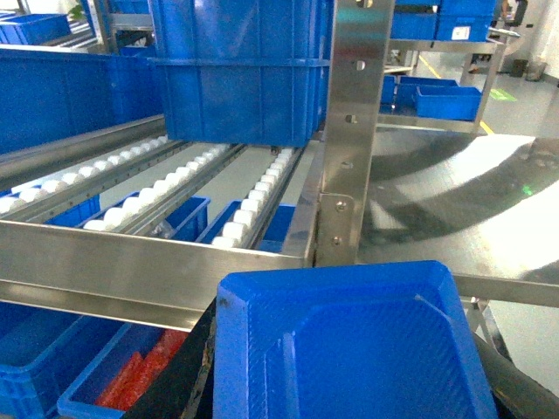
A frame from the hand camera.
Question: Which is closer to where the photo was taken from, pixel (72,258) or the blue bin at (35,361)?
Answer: pixel (72,258)

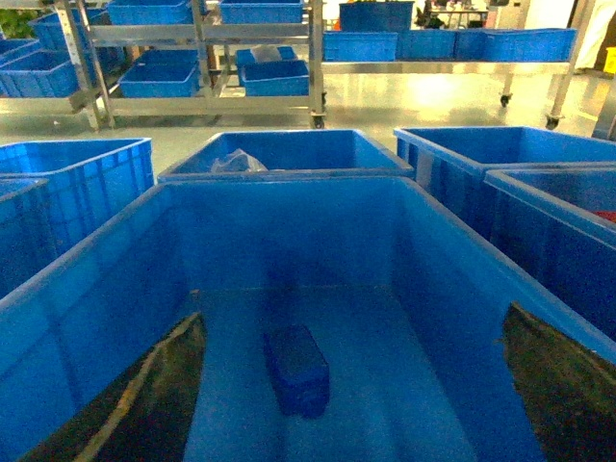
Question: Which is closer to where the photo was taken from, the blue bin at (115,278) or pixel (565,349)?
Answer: pixel (565,349)

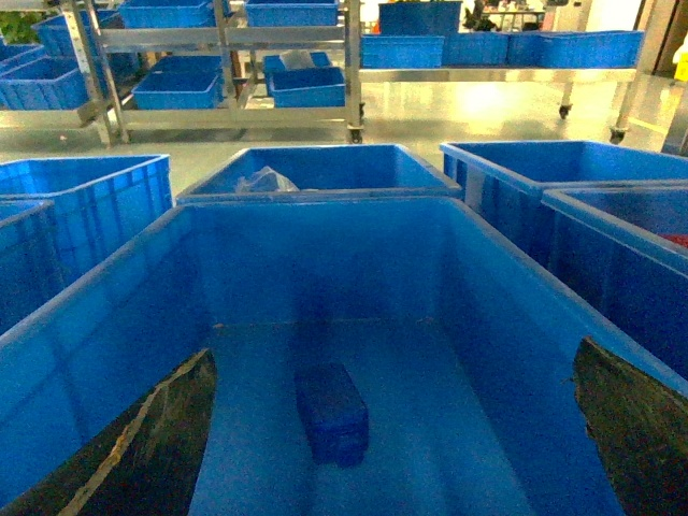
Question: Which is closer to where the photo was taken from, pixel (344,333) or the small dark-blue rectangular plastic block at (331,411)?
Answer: the small dark-blue rectangular plastic block at (331,411)

